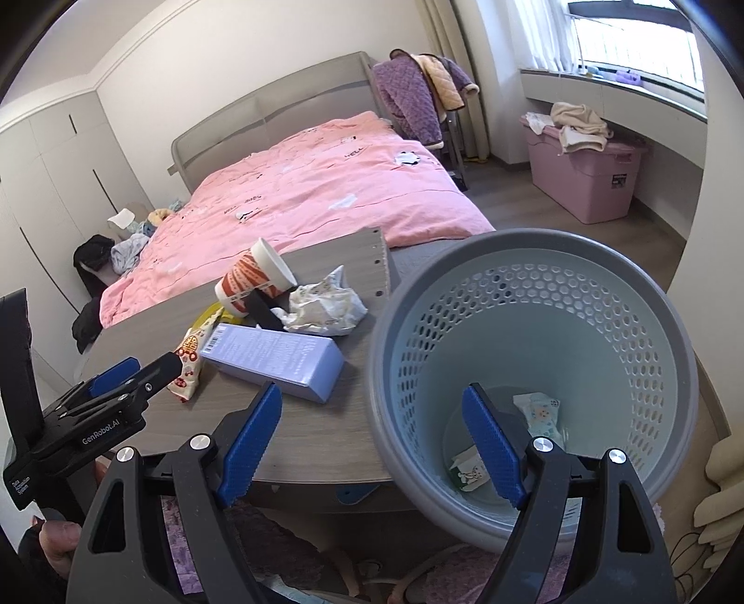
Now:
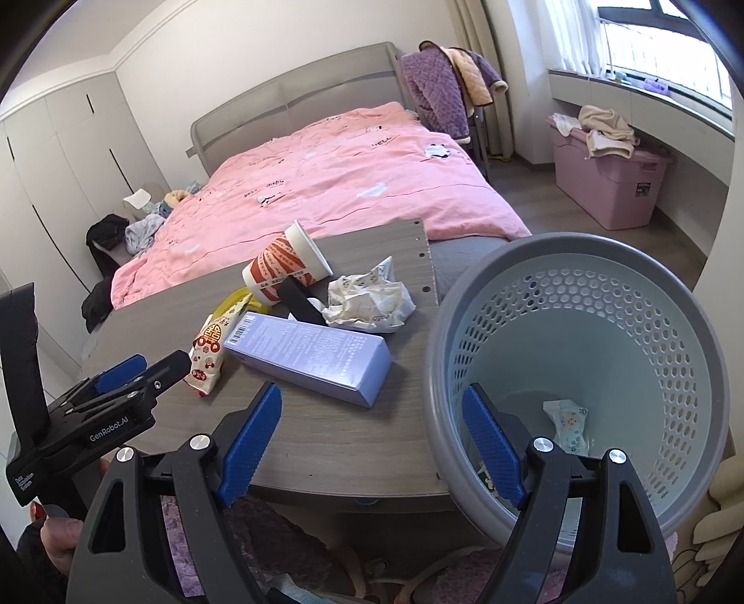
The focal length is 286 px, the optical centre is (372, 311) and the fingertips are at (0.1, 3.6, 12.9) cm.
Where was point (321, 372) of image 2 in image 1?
[278, 372]
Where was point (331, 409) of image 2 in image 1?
[291, 405]
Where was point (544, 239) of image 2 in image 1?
[490, 237]
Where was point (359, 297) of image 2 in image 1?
[311, 304]
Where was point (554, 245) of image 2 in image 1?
[501, 241]
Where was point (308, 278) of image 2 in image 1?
[273, 289]
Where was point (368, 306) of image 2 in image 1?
[319, 312]
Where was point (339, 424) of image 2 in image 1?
[297, 419]
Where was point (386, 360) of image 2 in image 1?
[338, 360]
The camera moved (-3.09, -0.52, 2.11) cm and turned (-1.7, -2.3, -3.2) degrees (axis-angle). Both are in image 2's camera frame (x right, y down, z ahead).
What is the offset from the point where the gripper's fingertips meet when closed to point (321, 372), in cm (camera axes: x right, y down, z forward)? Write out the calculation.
Match in image 1: (278, 372)
Lens distortion: too large to triangulate
Depth ~ 19.1 cm
Right of the camera ~ -3.5 cm
Down from the camera ~ 4.2 cm
From the fingertips = (right, down, depth) - fingertips = (-3.5, 4.2, 19.1) - (0.1, 3.6, 12.9) = (-3.6, 0.6, 6.2) cm
If I closed now, would that point be between the fingertips? no
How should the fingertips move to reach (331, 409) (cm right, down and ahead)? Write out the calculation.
Match in image 1: (291, 405)
Lens distortion: too large to triangulate
Depth ~ 20.5 cm
Right of the camera ~ -3.1 cm
Down from the camera ~ 7.3 cm
From the fingertips = (right, down, depth) - fingertips = (-3.1, 7.3, 20.5) - (0.1, 3.6, 12.9) = (-3.2, 3.7, 7.6) cm
If I closed now, would that point be between the fingertips? no
